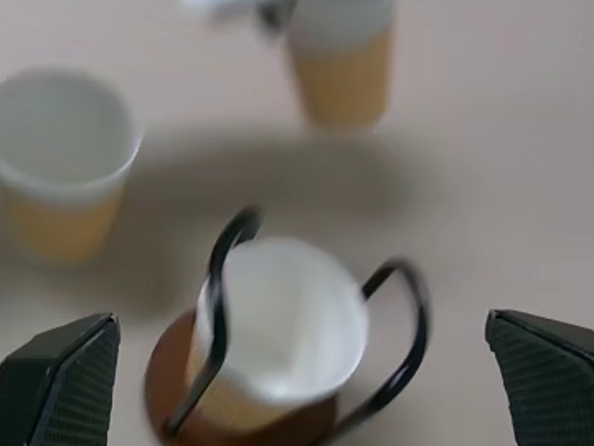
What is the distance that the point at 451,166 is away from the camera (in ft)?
1.57

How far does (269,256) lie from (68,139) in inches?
5.13

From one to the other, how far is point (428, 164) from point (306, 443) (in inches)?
8.90

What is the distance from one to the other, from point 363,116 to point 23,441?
368 millimetres

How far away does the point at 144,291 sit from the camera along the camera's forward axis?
35.3 cm

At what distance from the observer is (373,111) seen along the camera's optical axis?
0.42 m

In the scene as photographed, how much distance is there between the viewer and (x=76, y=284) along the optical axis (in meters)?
0.34

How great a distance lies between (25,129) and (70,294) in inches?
3.50

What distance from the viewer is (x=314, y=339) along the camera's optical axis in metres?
0.28

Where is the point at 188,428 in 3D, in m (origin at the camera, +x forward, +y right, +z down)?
(0.314, -0.054, 0.102)

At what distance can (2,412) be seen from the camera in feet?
0.22

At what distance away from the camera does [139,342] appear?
337 mm

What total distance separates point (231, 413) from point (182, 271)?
0.327 ft

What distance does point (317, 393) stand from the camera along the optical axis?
0.27 metres

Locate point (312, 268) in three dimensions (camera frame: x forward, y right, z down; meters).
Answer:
(0.285, 0.006, 0.020)

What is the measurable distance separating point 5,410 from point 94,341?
21 mm

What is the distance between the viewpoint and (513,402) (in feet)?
0.33

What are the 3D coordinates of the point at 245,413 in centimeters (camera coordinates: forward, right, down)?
(29.0, -2.4, 8.7)
